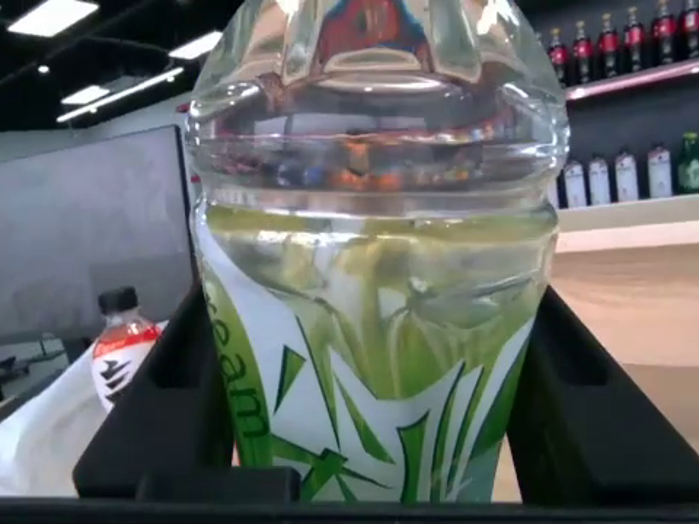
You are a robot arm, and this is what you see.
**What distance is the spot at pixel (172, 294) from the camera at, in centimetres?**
~68.0cm

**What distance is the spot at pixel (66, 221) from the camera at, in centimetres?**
~73.1cm

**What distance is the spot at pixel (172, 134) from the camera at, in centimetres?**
~67.6cm

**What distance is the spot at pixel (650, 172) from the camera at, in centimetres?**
~163.9cm

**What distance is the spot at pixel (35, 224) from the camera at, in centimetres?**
~74.5cm

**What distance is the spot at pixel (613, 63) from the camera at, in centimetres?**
~155.8cm

